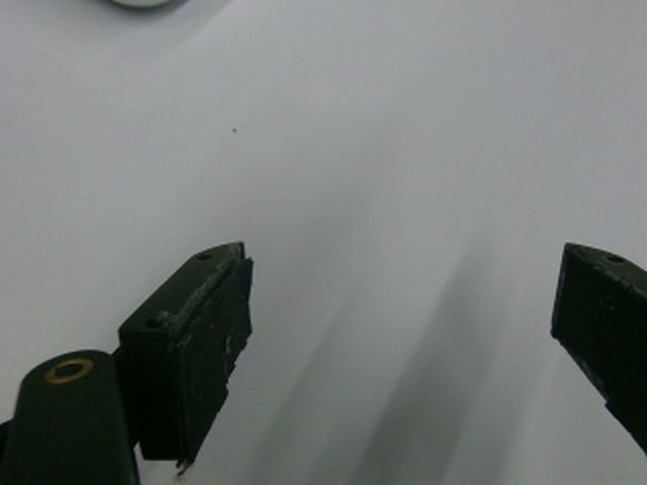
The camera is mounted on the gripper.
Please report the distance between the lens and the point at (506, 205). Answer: In this image, the depth of the point at (506, 205) is roughly 159 mm.
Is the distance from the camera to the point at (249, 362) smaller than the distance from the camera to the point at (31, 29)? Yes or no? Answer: Yes
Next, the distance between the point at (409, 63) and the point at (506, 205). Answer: The straight-line distance between the point at (409, 63) and the point at (506, 205) is 78 mm.
